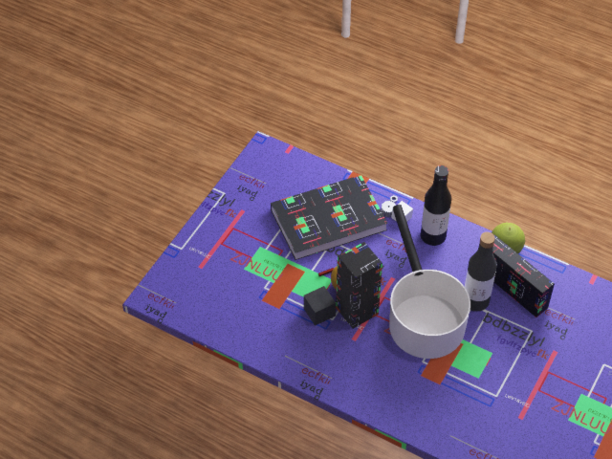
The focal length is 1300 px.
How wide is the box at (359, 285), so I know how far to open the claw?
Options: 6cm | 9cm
9cm

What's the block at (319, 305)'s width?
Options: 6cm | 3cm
6cm

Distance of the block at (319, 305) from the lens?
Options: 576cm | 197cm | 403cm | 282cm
282cm

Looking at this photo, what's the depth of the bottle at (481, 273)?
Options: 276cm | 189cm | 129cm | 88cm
276cm

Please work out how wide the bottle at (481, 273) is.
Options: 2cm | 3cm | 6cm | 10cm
6cm

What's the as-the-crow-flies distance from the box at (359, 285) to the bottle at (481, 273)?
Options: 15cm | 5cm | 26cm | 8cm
26cm

